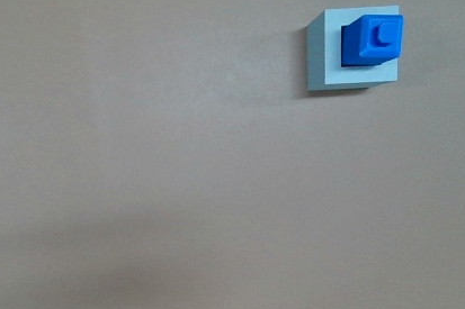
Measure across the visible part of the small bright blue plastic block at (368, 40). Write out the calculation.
Physical size ≈ 6.8 cm
Endpoints: (341, 40), (401, 40)
Apparent size = 401 - 341 = 60 px
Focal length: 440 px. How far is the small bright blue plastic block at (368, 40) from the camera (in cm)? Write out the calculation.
Depth = focal length · physical size / apparent size = 440 · 6.8 / 60 = 49.9 cm
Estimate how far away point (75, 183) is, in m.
0.64
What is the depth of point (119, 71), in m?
0.62
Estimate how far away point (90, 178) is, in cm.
64.2
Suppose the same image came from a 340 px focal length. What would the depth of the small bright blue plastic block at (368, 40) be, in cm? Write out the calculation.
Depth = focal length · physical size / apparent size = 340 · 6.8 / 60 = 38.5 cm
